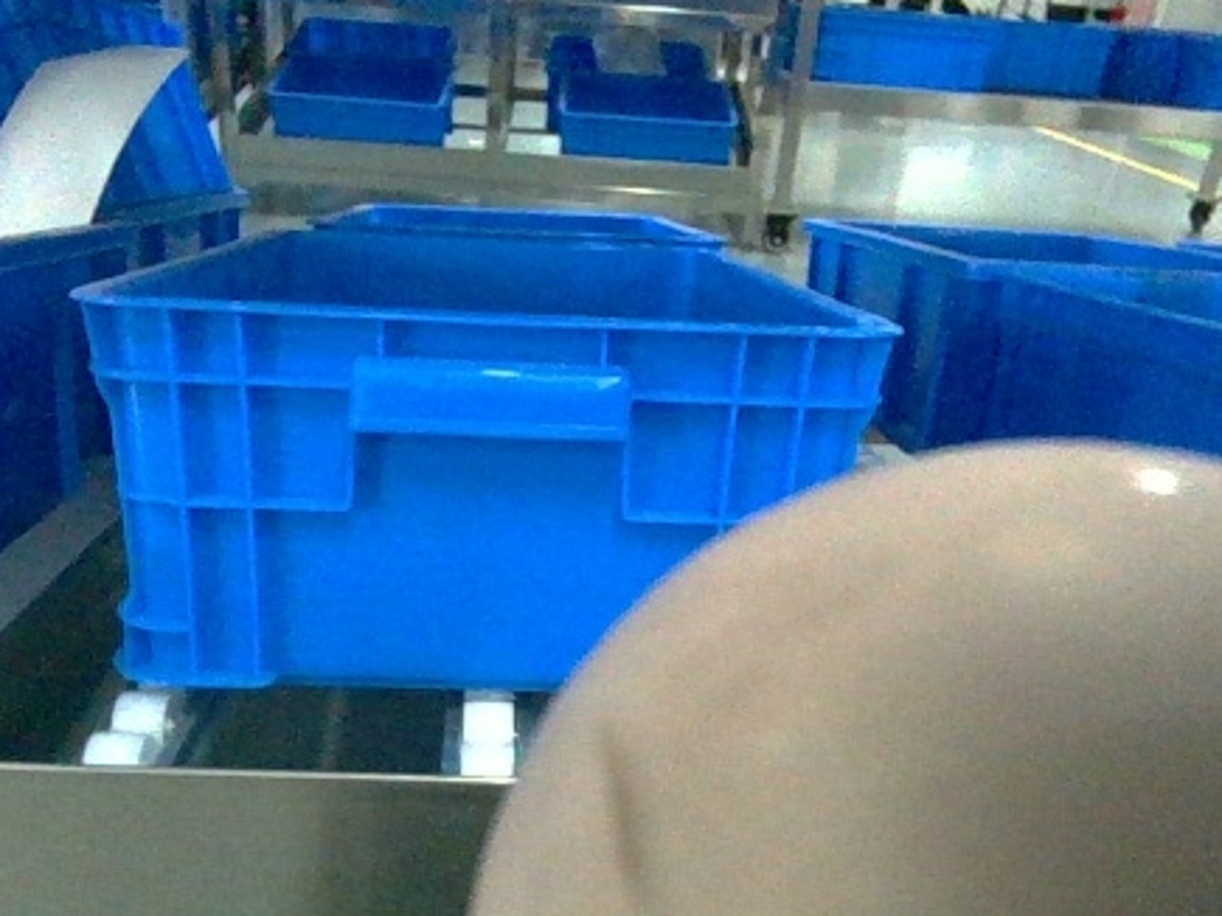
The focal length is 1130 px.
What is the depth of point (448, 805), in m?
0.392
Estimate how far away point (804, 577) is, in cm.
7.9
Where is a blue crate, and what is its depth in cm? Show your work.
Pixel: (411, 459)
Edge pixels: (119, 459), (852, 459)
Apparent size = 852 - 119 = 733 px
Physical size ≈ 29.2 cm
Depth = focal length * physical size / apparent size = 1130 * 29.2 / 733 = 45.0 cm
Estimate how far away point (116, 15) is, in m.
0.874
